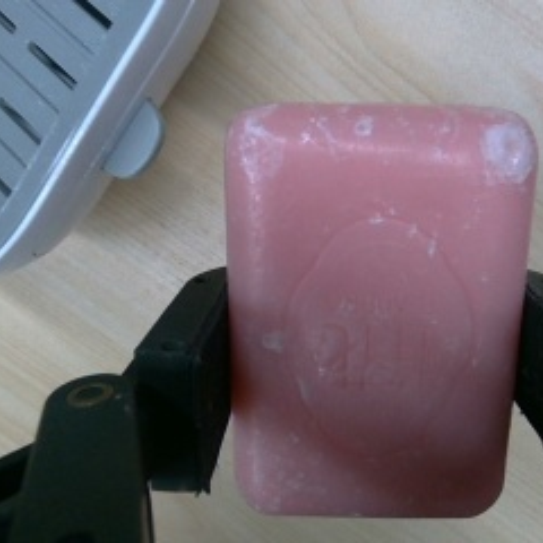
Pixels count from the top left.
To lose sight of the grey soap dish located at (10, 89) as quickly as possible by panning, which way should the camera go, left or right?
Right
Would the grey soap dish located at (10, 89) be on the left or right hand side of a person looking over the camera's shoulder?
Left
